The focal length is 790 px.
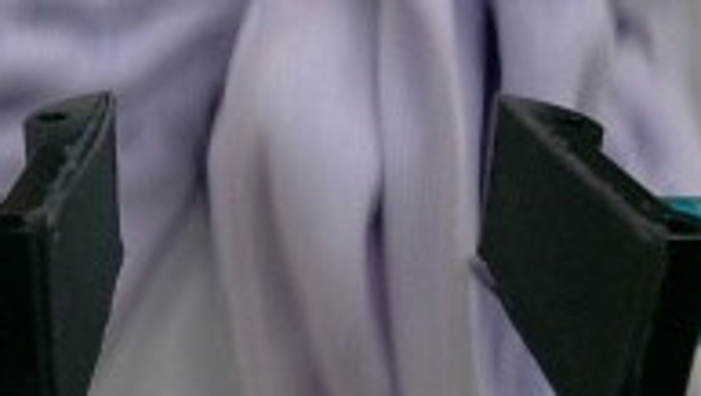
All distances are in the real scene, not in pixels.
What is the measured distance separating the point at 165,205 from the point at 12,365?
13.1 cm

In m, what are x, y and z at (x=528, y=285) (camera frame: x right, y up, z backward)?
(0.020, -0.010, -0.096)

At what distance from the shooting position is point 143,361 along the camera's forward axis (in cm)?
17.7

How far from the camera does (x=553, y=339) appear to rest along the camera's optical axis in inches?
3.54

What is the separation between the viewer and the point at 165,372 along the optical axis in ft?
0.581

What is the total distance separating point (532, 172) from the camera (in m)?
0.096

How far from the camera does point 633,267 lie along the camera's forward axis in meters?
0.077

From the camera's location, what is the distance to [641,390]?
0.248ft

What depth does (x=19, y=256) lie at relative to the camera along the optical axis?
0.067m

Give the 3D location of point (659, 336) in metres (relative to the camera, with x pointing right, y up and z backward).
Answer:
(0.026, -0.012, -0.075)

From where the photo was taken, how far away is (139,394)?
17.2 centimetres

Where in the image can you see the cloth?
(365, 227)
